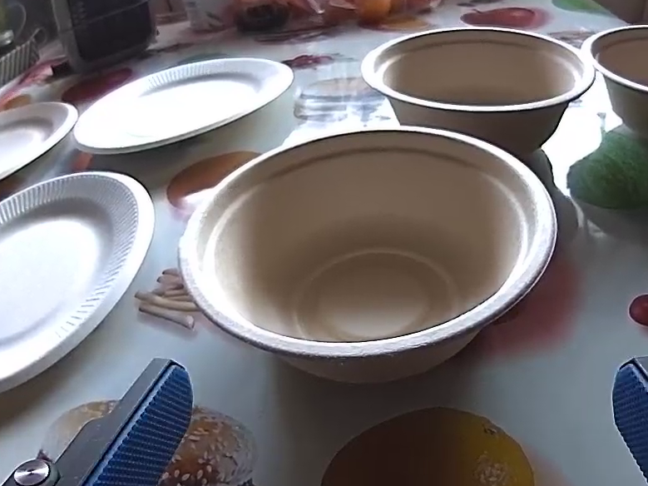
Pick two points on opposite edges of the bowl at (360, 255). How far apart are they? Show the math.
True size ~ 12.0 cm
Edge pixels: (186, 284), (556, 227)
Size in the image = sqrt((556 - 186)**2 + (284 - 227)**2) = 374 px
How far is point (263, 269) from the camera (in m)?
0.199
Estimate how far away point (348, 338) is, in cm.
18.8
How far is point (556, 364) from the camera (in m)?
0.173
